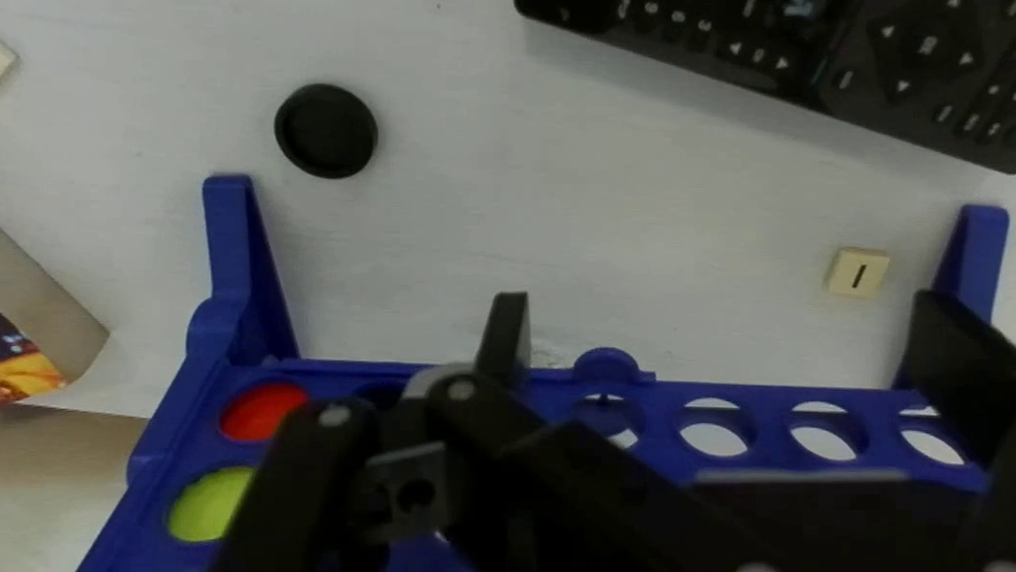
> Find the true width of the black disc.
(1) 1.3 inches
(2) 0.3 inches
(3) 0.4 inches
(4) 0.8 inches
1
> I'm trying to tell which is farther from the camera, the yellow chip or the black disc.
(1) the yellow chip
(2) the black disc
2
